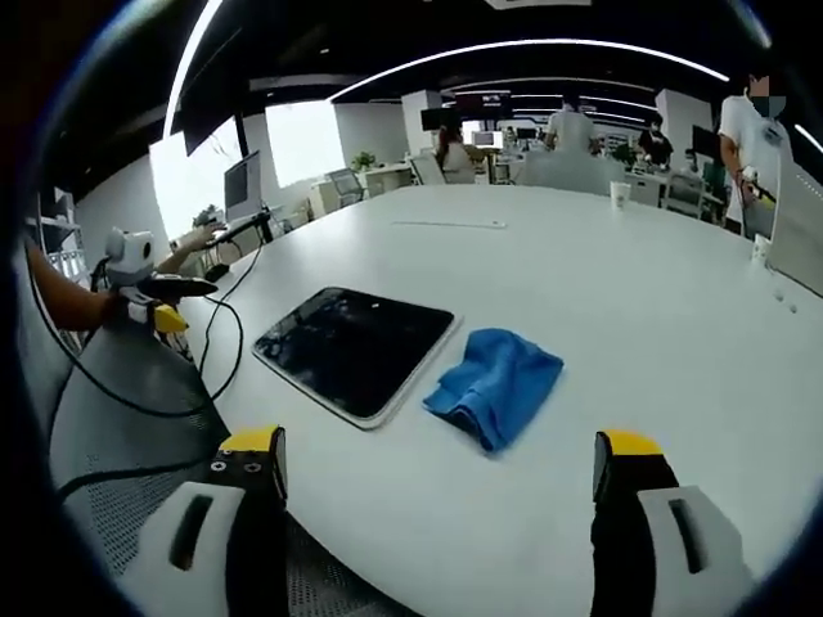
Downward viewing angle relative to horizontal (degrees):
32 degrees
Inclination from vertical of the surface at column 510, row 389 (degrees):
50 degrees
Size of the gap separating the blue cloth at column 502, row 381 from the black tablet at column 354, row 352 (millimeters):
24 millimeters
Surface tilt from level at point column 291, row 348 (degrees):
1 degree
